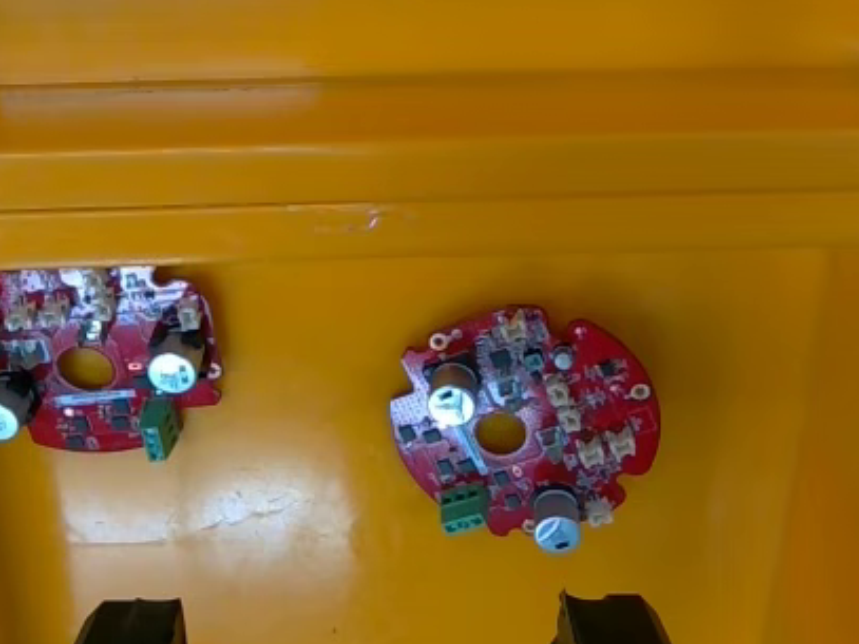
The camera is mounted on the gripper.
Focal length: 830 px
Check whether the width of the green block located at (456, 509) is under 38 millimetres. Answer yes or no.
Yes

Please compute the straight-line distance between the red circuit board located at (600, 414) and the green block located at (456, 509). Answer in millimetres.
Best guess: 62 millimetres.

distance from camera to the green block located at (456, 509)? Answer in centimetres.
It's 29 centimetres away.

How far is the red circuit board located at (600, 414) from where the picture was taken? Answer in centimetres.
The camera is 28 centimetres from the red circuit board located at (600, 414).

